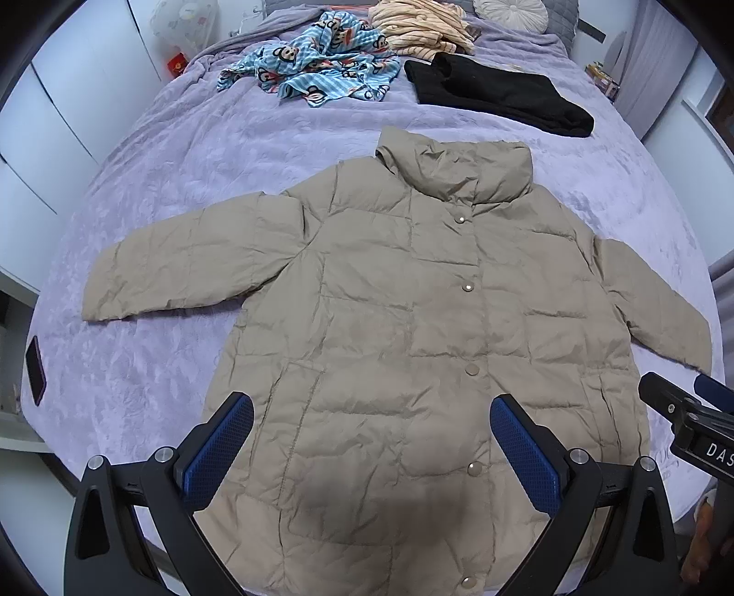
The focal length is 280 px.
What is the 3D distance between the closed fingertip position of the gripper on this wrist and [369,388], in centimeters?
14.1

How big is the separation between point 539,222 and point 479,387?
0.845 ft

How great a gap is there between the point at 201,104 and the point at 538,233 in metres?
0.861

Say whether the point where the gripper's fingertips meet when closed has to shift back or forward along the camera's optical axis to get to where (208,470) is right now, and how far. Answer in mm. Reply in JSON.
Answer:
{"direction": "back", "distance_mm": 63}

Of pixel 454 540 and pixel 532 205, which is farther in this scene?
pixel 532 205

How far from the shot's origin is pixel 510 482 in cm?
22.3

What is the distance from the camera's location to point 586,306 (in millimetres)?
300

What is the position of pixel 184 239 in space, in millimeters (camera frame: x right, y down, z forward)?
(-268, -108, 339)

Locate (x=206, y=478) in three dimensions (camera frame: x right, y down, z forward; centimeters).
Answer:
(-4.9, 5.0, 6.5)

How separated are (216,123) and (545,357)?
774 mm

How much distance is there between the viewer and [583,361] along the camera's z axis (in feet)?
0.914

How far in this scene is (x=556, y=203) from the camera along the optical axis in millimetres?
350

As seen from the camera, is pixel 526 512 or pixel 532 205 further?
pixel 532 205

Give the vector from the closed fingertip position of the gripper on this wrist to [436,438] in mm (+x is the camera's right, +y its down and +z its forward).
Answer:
(63, 82, 112)

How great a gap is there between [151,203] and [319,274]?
391 millimetres

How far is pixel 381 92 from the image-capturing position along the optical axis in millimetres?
468

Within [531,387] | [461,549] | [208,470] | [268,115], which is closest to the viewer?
[208,470]

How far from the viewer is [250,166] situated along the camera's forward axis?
416 millimetres

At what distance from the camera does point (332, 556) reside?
19.0 centimetres

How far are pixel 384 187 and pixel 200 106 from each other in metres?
0.640

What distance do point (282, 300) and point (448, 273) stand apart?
198 millimetres

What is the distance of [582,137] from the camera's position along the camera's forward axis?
0.470 metres

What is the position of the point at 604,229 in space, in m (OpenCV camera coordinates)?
(0.428, -0.154, 0.367)

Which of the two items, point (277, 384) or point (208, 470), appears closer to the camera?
point (208, 470)

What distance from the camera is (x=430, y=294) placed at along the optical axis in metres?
0.322

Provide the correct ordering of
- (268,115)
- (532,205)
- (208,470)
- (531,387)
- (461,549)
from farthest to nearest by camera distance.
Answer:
1. (268,115)
2. (532,205)
3. (531,387)
4. (461,549)
5. (208,470)

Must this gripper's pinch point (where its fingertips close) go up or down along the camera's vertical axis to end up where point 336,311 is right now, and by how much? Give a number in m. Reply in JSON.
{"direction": "up", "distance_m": 0.038}
